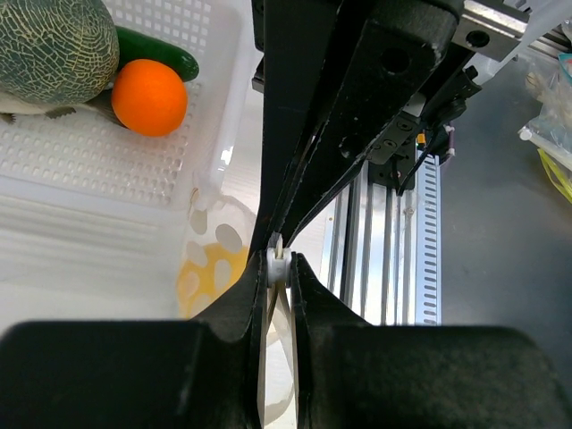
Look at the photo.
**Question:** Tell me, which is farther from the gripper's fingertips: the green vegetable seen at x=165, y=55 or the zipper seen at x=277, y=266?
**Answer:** the green vegetable

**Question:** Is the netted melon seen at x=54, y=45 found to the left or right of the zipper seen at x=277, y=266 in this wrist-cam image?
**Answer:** left

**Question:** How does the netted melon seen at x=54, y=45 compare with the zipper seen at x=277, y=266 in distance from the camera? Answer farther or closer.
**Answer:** farther

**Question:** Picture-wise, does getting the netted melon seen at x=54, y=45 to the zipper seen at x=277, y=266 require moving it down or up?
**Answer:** down

